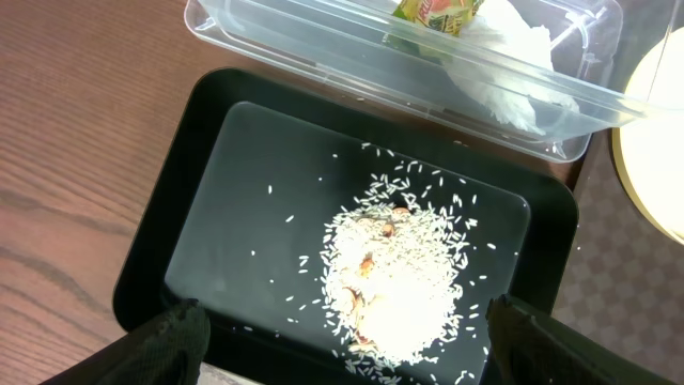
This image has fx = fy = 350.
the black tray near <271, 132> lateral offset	Left by 56 mm
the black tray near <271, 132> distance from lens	268 mm
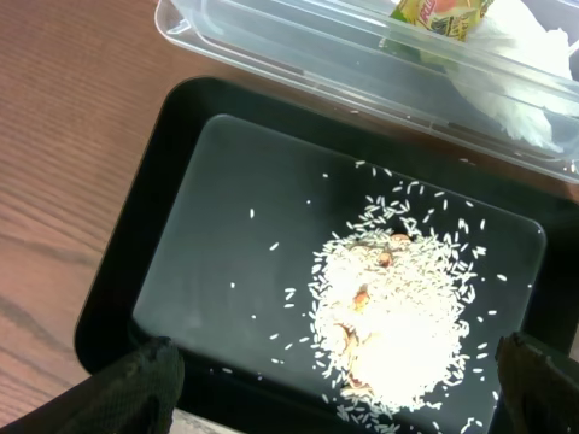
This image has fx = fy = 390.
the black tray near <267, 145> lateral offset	Left by 47 mm
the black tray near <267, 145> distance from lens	268 mm
